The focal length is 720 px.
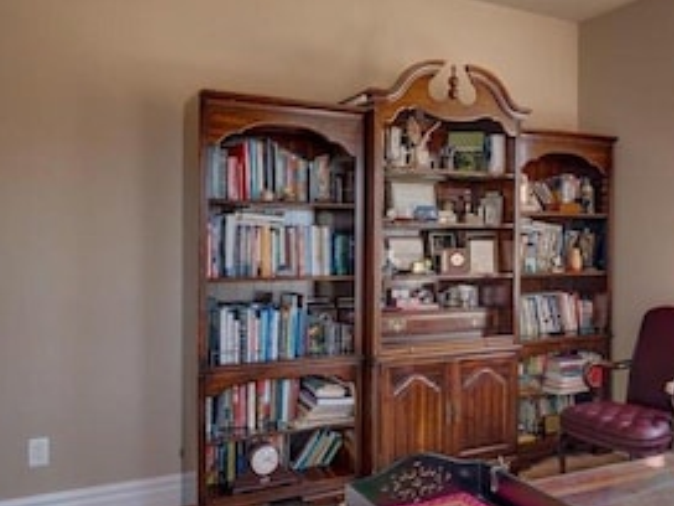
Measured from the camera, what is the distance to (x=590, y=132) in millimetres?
4170

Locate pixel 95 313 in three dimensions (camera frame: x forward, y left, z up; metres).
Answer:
(3.42, 1.02, -0.26)

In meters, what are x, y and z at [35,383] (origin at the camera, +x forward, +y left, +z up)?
(3.36, 1.23, -0.54)

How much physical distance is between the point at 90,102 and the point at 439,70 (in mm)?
1574

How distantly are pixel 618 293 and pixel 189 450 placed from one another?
96.9 inches

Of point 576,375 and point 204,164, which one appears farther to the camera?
point 576,375

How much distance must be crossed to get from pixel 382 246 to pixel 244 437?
105cm

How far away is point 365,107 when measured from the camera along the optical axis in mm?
3396

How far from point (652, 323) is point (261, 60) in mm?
2373

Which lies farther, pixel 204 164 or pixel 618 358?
pixel 618 358

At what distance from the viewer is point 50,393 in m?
3.38

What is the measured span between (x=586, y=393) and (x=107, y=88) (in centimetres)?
293

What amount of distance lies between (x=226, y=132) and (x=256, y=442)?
1397 mm

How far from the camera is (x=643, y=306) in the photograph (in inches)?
150

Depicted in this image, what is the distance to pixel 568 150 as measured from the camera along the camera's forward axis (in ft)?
12.7

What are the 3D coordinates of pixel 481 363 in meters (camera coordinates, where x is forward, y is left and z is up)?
(3.59, -0.76, -0.56)

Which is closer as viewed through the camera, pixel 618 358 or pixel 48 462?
pixel 48 462

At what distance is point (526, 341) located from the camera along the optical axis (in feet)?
12.6

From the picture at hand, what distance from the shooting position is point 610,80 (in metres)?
4.03

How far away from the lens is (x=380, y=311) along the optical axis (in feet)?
11.3

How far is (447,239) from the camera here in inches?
152
